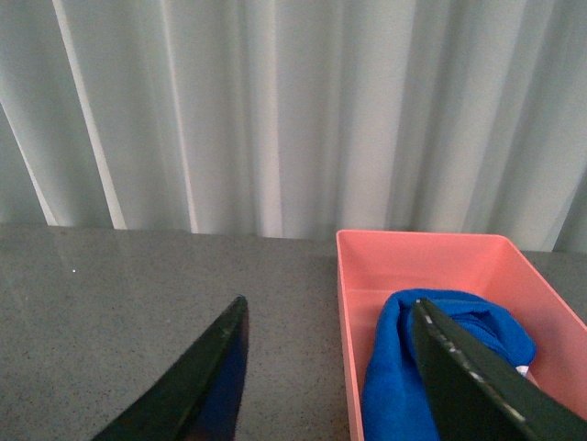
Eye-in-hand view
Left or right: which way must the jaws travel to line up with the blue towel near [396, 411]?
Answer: right
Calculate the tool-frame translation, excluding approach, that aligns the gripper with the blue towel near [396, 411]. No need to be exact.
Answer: right: 8 centimeters, then down: 24 centimeters
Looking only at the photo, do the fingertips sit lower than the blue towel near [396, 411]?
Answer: no
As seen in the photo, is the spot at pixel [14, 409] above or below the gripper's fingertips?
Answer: below
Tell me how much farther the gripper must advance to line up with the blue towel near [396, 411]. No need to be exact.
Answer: 12 centimeters
